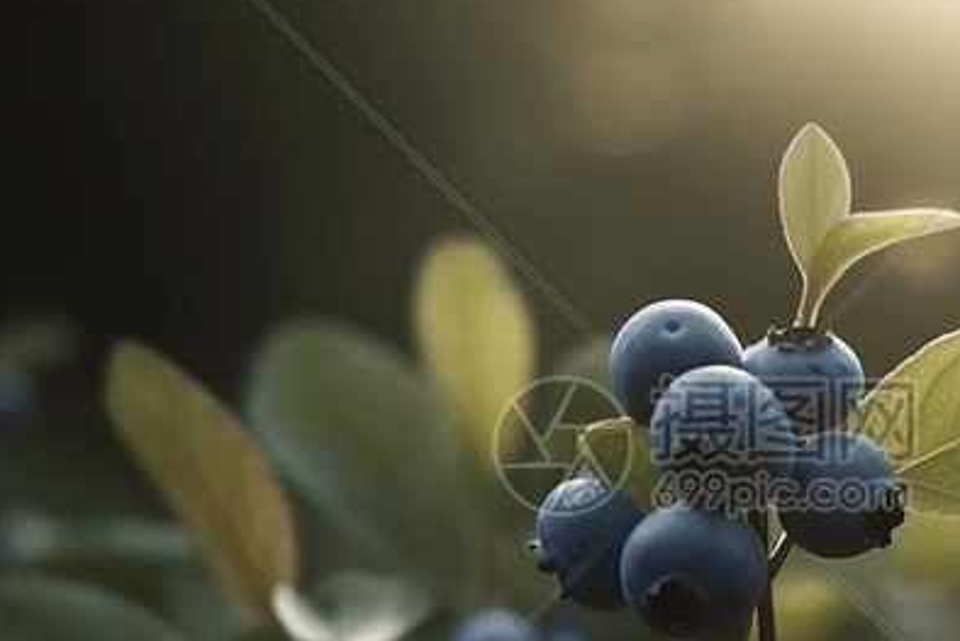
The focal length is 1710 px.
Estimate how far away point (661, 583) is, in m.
0.14
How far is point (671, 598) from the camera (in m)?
0.14
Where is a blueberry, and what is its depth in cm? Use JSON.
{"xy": [722, 439], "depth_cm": 13.6}
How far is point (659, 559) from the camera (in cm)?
13.7
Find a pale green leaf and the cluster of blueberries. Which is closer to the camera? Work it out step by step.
Pale green leaf: pixel (205, 474), depth ≈ 19.7 cm
Cluster of blueberries: pixel (717, 471), depth ≈ 14.0 cm
Comparison: 14.0 < 19.7
Closer: cluster of blueberries
